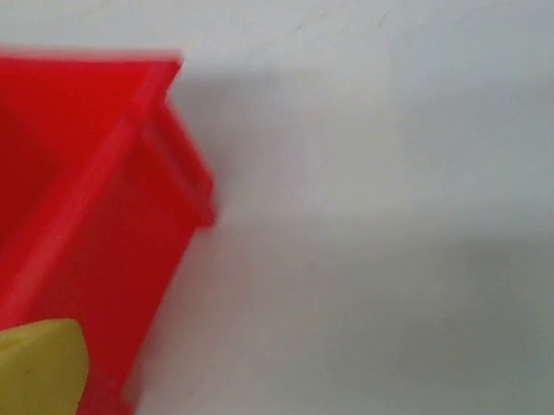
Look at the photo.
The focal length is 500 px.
Question: Give me the fingertip distance to the red tray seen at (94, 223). Round it. Spell it out.
Answer: four inches

